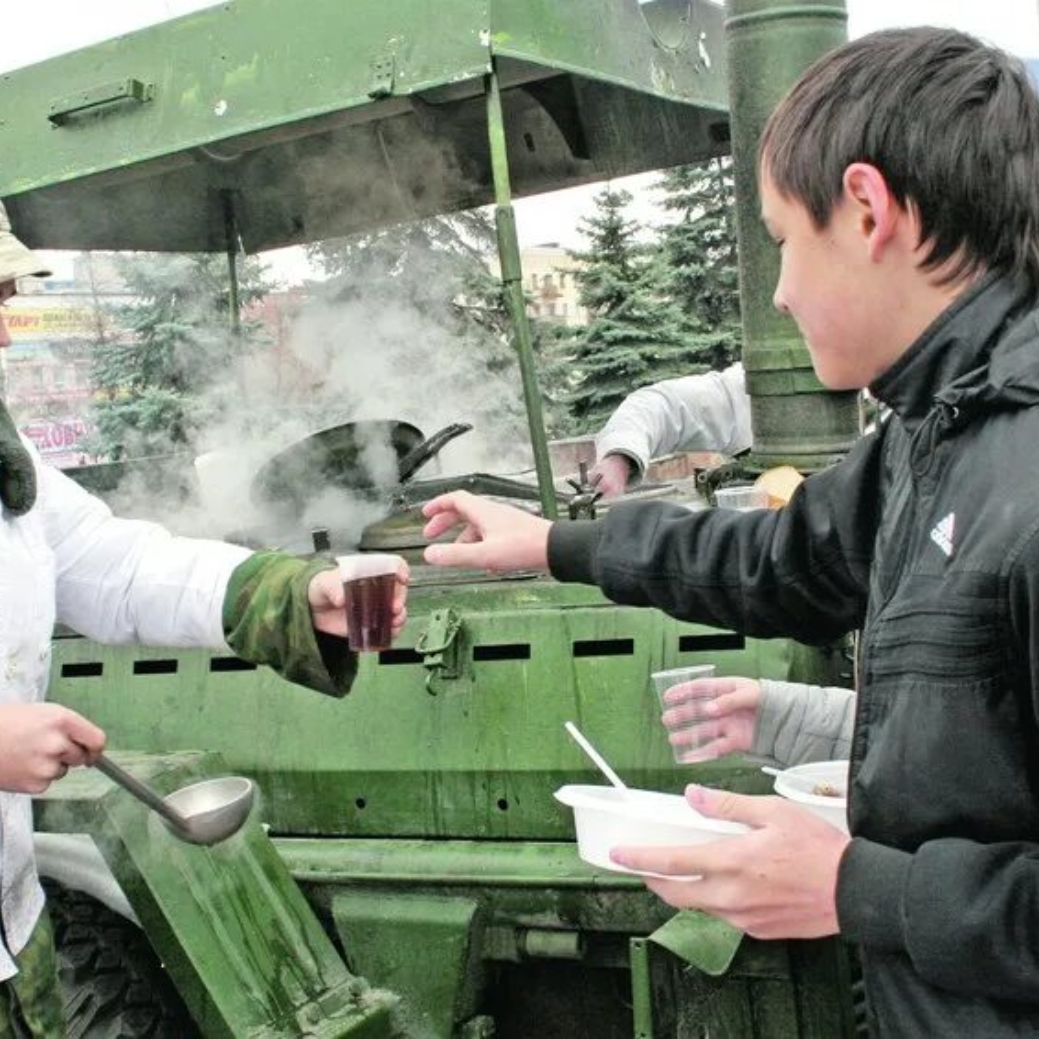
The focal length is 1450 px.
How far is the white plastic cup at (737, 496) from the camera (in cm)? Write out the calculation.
Endpoints: (713, 501), (766, 496)
Real span ≈ 12.9 cm
Apparent span = sqrt((766 - 713)^2 + (501 - 496)^2) = 53 px
Depth = focal length * real span / apparent span = 1450 * 12.9 / 53 = 352.9 cm
